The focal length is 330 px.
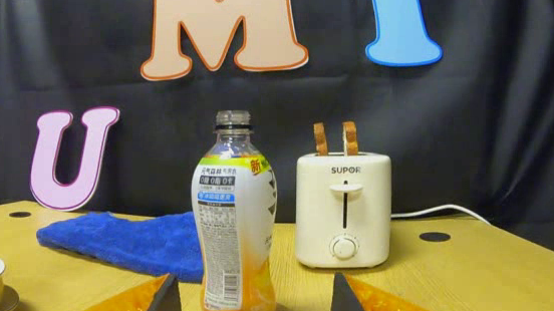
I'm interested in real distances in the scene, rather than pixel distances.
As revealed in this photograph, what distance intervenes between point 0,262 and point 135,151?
0.53 m

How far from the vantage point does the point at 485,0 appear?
0.53m

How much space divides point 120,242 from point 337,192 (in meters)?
0.31

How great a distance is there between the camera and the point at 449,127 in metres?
0.58

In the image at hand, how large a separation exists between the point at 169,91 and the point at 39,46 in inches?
20.30

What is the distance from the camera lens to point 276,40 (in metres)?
0.64

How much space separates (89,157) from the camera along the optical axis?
692 mm

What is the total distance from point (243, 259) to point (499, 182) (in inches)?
24.09

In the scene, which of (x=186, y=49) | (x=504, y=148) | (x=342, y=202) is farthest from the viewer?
(x=186, y=49)

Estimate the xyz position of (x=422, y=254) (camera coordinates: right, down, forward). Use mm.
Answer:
(218, 169, 430)

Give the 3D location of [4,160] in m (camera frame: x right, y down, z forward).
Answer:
(-0.876, 0.029, 0.768)

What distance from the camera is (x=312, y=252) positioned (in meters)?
0.40

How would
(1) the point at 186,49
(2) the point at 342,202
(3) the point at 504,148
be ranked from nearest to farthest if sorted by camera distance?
(2) the point at 342,202 → (3) the point at 504,148 → (1) the point at 186,49

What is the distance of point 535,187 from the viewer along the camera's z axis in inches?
21.24

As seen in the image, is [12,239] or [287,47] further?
[287,47]

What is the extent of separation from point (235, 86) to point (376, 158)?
1.276 ft

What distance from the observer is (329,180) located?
1.263ft

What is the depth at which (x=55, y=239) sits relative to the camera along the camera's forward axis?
399mm

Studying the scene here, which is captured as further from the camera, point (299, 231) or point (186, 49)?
point (186, 49)

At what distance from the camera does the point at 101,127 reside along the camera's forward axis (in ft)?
2.27

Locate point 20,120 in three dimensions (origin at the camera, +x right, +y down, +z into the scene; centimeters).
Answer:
(-77.7, -11.0, 74.9)

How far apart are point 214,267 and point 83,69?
0.76 metres

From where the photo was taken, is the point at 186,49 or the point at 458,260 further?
the point at 186,49
